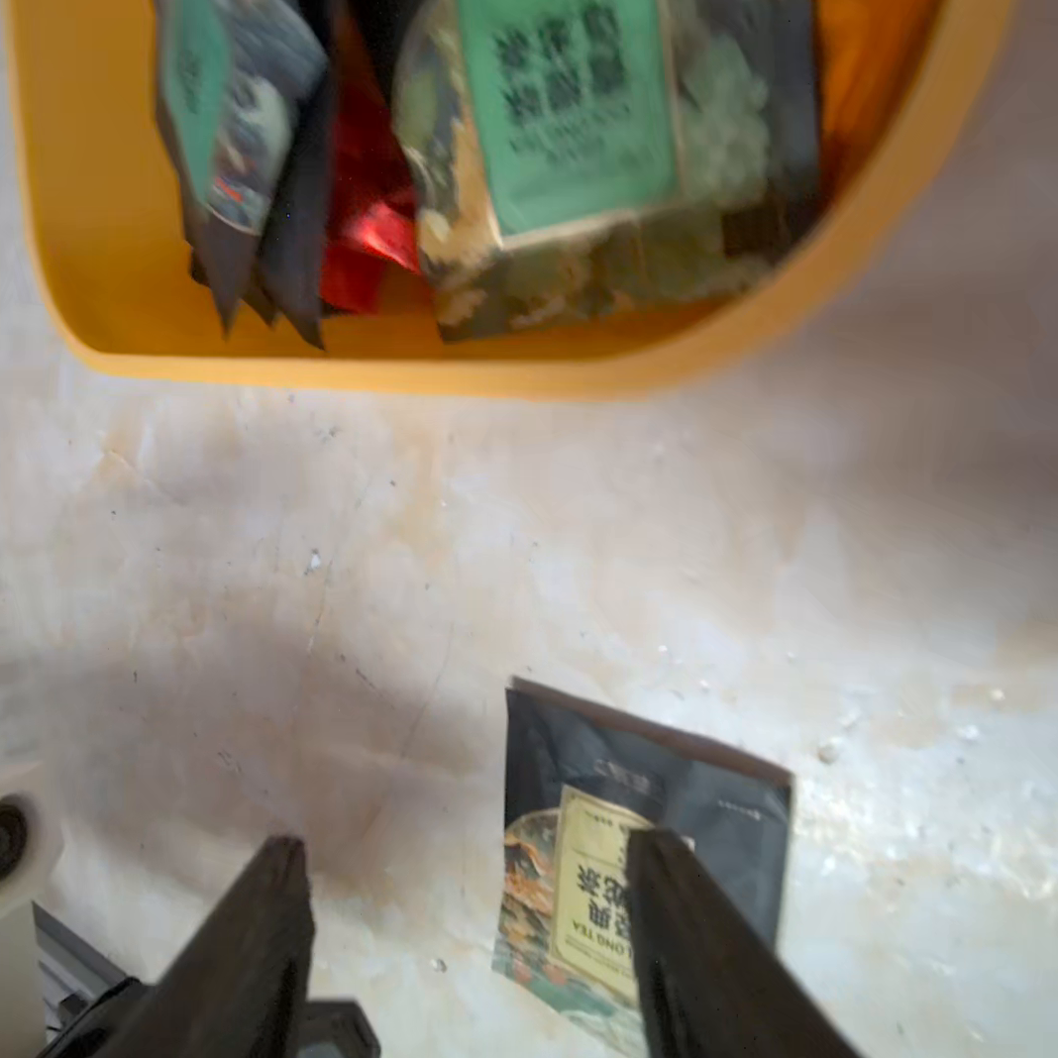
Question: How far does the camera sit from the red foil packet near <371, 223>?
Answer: roughly 145 mm

